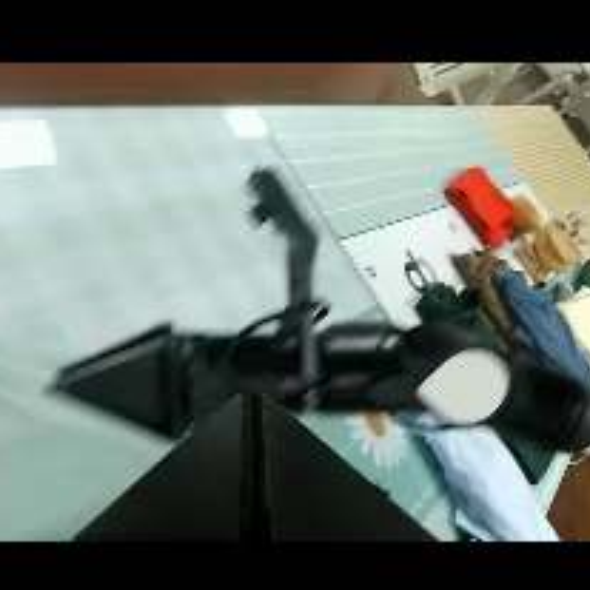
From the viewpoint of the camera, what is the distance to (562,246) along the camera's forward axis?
64.88 inches

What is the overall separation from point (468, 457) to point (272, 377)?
54.5cm

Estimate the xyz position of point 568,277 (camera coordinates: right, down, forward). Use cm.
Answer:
(72.0, -4.5, 184.2)

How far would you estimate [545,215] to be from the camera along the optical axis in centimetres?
203.7

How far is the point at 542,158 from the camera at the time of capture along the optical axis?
237.6 centimetres

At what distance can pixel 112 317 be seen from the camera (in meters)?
0.665

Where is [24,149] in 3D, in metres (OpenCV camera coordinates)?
(-0.278, -0.150, 0.696)

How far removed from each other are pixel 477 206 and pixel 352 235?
520 millimetres

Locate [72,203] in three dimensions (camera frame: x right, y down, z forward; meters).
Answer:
(-0.231, -0.095, 0.705)

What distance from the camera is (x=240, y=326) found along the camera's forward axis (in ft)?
2.608

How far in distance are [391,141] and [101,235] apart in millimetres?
873

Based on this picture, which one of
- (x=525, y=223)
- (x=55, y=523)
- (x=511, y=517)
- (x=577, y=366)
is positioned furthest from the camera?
(x=525, y=223)

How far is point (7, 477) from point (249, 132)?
0.671 m

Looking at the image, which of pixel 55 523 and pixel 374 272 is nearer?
pixel 55 523

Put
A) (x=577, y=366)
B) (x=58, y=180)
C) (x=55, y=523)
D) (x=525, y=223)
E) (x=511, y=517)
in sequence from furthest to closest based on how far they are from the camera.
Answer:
(x=525, y=223) > (x=577, y=366) > (x=511, y=517) > (x=58, y=180) > (x=55, y=523)

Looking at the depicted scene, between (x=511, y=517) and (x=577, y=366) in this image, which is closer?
(x=511, y=517)

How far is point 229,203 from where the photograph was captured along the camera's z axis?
0.905 meters

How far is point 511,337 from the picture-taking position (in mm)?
1307

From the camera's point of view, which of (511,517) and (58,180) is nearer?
(58,180)

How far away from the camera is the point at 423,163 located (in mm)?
1503

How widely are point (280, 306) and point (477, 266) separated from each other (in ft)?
2.010

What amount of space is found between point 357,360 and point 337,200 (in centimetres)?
66.8

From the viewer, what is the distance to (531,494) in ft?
3.269
